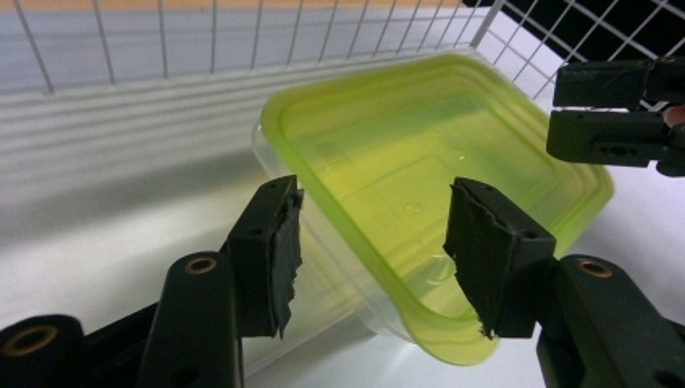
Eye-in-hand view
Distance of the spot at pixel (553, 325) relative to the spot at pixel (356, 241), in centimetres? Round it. That's roughly 5 cm.
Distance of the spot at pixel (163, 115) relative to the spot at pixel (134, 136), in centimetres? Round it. That's roughly 2 cm.
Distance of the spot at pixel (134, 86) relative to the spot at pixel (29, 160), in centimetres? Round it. That's roughly 6 cm.
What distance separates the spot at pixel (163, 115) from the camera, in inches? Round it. 7 in.
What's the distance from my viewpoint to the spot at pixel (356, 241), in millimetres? 104 mm.
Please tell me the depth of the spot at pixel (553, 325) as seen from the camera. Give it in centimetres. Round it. That's 7 cm.
